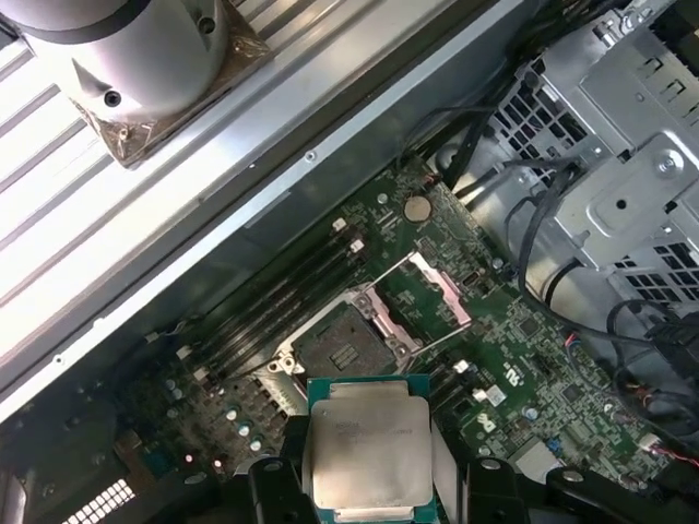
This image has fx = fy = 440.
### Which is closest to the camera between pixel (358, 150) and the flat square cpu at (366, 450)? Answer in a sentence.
It looks like the flat square cpu at (366, 450) is nearer.

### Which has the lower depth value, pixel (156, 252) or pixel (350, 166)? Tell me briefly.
Going with pixel (156, 252).

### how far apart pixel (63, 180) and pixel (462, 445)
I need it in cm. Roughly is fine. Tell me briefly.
About 39 centimeters.

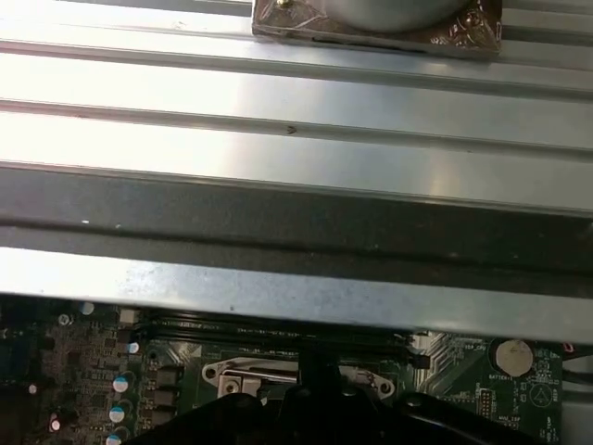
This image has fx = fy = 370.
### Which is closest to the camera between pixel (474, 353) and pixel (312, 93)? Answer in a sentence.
It looks like pixel (474, 353) is nearer.

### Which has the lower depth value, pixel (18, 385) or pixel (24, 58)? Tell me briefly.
Going with pixel (18, 385).

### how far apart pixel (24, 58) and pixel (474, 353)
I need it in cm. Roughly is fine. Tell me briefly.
About 33 centimeters.

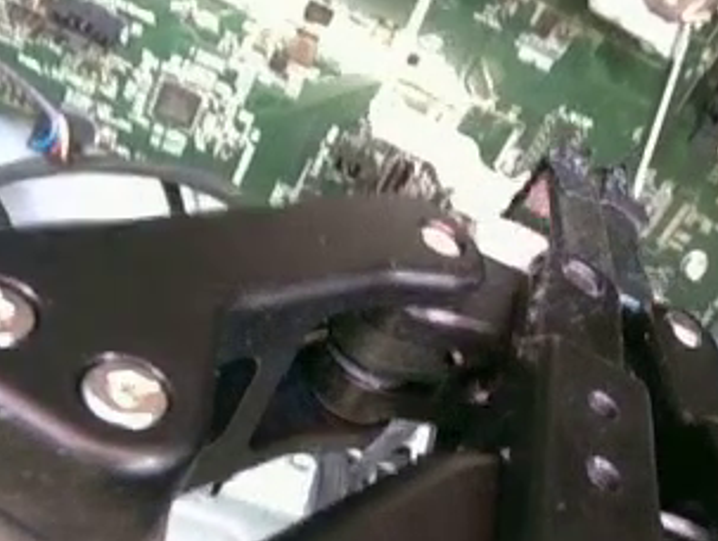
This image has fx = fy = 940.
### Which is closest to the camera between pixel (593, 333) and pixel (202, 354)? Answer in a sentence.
It looks like pixel (202, 354) is nearer.

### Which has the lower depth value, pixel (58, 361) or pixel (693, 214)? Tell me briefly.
Going with pixel (58, 361).

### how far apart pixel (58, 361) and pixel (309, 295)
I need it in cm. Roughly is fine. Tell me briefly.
About 3 centimeters.

